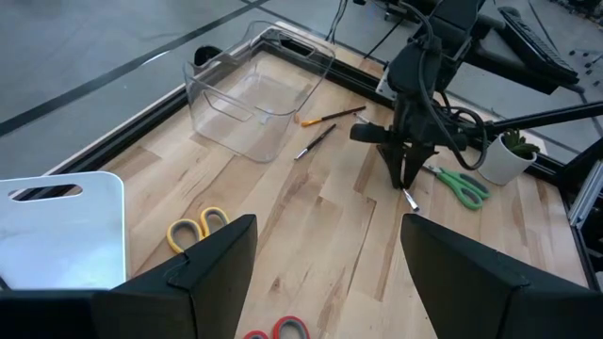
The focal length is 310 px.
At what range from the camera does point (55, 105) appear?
5.074ft

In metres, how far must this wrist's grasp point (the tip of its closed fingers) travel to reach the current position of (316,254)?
0.299

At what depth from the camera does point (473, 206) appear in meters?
0.527

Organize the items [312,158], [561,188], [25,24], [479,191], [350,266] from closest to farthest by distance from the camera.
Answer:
[350,266], [312,158], [479,191], [561,188], [25,24]

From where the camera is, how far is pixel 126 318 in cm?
4.0

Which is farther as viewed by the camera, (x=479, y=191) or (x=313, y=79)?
(x=313, y=79)

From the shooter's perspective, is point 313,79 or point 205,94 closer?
point 205,94

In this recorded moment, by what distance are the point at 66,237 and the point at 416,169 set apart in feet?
1.586

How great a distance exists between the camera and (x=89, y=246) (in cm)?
33.0

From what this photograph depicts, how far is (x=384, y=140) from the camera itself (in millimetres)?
473

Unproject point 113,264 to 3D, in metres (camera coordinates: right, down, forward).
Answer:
(-0.204, 0.098, 0.324)

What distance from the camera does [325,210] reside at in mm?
448

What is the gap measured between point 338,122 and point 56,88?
5.839ft

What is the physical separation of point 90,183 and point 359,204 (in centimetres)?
34.5

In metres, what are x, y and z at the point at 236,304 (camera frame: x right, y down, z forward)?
(-0.019, 0.037, 0.084)

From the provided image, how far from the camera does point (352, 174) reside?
512 millimetres

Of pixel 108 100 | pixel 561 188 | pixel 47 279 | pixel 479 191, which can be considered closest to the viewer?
pixel 47 279

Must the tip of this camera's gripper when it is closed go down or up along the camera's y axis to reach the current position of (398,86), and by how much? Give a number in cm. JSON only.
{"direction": "up", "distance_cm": 13.8}

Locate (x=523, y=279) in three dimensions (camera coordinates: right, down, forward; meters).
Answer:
(0.045, 0.022, 0.061)

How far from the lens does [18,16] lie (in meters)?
1.925

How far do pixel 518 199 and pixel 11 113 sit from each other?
6.714 ft

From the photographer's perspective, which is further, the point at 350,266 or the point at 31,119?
the point at 31,119

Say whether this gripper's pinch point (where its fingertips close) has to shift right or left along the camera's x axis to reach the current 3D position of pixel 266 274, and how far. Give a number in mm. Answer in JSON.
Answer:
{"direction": "left", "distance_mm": 55}

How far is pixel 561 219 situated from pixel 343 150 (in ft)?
1.450

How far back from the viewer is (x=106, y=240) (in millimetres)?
338

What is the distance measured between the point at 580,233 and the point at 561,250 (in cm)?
8.7

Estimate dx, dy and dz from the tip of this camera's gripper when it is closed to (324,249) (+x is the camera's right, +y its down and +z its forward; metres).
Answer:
(0.017, 0.082, 0.295)
